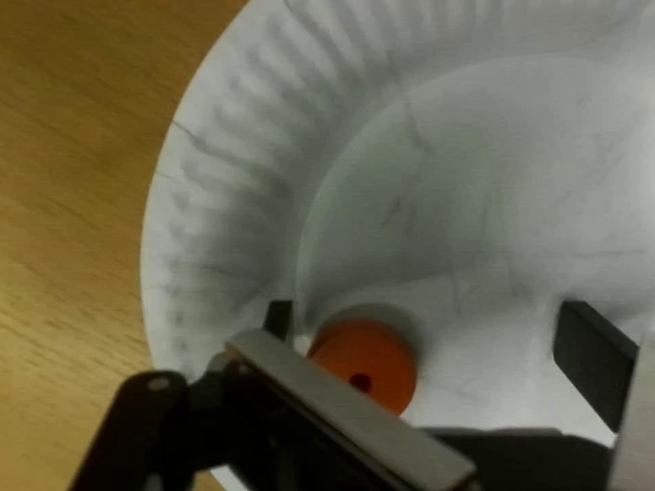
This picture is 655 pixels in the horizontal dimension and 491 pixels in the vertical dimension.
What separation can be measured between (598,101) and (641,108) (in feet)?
0.041

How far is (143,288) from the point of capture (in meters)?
0.164

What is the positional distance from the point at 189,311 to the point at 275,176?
0.178ft

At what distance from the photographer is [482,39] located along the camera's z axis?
14.4 cm

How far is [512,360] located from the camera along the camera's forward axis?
0.169 metres

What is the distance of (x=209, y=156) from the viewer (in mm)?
155

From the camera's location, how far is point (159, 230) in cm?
16.0

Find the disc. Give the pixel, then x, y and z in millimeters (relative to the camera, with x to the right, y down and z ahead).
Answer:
(368,357), at (13, 35, 157)

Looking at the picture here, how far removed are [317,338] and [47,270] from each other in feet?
0.315

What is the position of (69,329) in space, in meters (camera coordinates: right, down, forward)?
(-0.091, 0.030, 0.179)

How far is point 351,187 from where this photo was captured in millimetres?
157

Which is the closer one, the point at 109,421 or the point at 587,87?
the point at 109,421

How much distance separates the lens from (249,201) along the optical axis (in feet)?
0.521

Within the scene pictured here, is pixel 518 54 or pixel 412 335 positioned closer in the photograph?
pixel 518 54

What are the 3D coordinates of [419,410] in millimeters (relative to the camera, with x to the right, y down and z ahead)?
(32, 58, 176)

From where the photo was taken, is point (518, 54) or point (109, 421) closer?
point (109, 421)

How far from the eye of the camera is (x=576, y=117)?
14.8 cm

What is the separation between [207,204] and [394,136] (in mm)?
62
